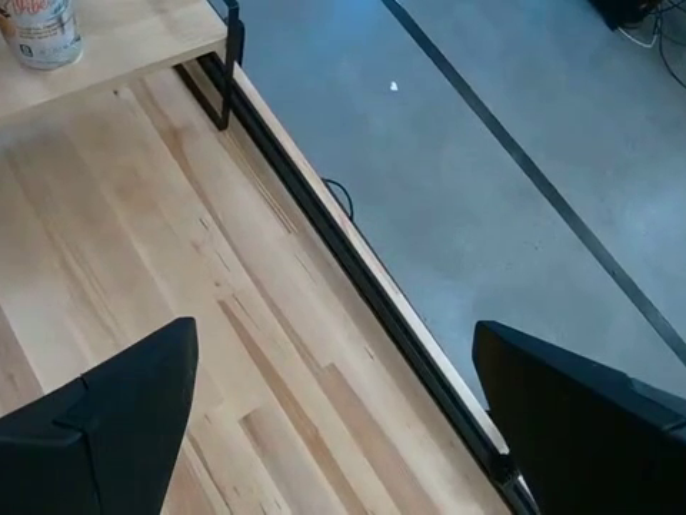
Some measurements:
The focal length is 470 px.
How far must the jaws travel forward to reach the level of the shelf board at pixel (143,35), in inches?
Still 14.1 in.
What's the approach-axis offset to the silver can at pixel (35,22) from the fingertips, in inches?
Approx. 10.9 in.
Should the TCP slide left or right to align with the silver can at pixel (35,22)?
From what I can see, left.
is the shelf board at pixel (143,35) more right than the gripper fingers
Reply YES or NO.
NO.
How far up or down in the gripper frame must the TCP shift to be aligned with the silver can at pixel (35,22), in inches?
It's 3.9 in up in the gripper's frame.
